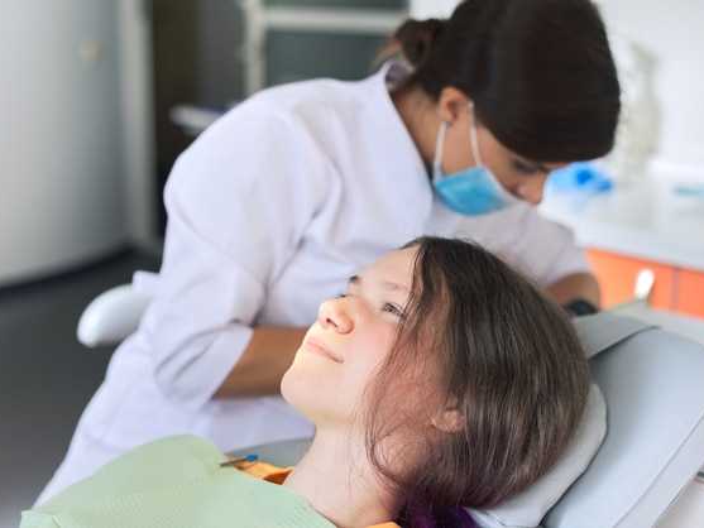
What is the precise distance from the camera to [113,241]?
4.48m

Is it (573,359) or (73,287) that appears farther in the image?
(73,287)

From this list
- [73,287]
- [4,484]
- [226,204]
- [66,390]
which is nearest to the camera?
[226,204]

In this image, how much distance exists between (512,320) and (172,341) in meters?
0.50

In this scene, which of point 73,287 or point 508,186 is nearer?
point 508,186

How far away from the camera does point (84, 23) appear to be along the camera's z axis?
160 inches

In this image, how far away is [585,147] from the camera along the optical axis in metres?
1.30

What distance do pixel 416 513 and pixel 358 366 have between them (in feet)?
0.58

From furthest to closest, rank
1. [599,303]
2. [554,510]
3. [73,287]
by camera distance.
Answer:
[73,287] → [599,303] → [554,510]

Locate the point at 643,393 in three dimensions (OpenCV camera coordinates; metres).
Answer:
(0.34, 0.15, 1.12)

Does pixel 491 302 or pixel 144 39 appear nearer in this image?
pixel 491 302

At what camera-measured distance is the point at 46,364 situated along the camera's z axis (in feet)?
10.9

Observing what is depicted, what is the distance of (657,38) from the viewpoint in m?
2.52

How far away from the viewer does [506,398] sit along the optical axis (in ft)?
3.29

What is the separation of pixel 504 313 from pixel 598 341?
232 millimetres

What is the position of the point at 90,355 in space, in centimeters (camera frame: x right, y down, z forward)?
(-94, 33, 340)

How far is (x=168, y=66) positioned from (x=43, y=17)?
69 cm

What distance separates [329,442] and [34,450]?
1968 millimetres

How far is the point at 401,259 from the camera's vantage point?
1093mm

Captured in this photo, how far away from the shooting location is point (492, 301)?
1061 mm

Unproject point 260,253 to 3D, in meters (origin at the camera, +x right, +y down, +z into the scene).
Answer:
(-0.13, -0.01, 1.32)

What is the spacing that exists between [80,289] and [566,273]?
2866 mm

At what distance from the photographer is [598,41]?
1.29m
